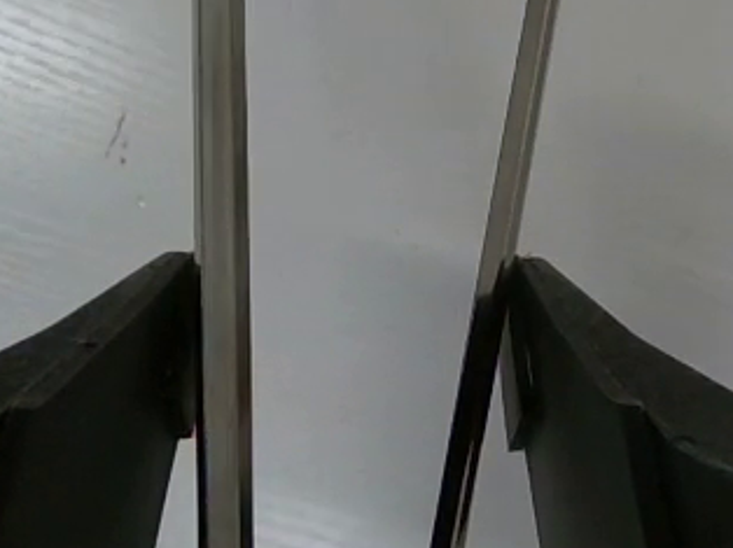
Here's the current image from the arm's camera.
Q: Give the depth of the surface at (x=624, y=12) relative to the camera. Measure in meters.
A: Roughly 0.242 m.
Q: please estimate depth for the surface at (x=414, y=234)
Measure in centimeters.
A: Roughly 24.7 cm.
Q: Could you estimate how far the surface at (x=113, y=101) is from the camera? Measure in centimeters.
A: Roughly 23.6 cm.
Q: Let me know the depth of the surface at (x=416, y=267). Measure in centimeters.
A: Roughly 24.9 cm.
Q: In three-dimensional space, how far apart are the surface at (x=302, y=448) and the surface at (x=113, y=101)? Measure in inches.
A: Roughly 4.1 in.
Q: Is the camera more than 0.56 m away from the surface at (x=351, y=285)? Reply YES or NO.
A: NO.
